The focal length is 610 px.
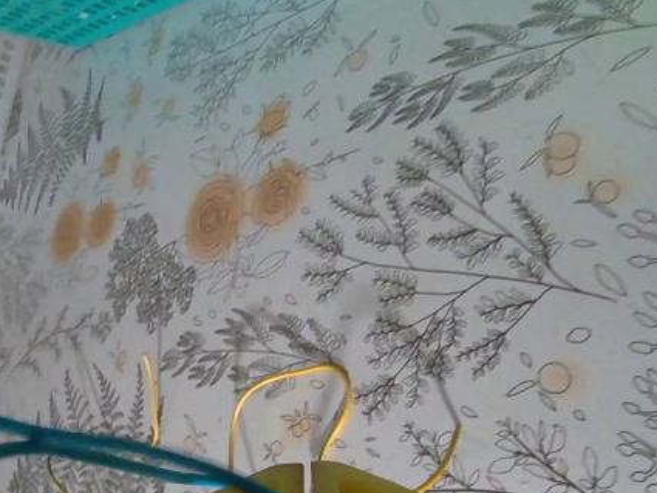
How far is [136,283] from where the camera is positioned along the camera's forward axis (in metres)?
0.315

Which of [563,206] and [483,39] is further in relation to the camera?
[483,39]

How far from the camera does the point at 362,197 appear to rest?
231mm

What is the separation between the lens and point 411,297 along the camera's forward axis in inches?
8.12

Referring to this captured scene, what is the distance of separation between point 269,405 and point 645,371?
5.27 inches

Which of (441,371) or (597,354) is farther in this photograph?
(441,371)

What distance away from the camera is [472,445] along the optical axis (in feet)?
0.591

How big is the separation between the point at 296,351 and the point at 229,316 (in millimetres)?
43

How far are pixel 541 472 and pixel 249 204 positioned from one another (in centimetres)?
16.3

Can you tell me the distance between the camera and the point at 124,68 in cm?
38.2

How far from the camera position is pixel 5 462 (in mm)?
362

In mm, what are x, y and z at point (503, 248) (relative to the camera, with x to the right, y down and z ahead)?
(54, 1, 190)

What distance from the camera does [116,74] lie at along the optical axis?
386 millimetres

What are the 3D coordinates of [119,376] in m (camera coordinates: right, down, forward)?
(-0.108, 0.067, 0.304)

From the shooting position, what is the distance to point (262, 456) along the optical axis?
9.07 inches

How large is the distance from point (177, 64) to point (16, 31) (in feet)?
0.436

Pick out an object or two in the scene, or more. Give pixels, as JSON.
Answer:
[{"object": "blue cable", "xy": [33, 442]}, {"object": "yellowish cable", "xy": [291, 374]}]

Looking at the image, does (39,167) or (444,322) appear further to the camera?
(39,167)
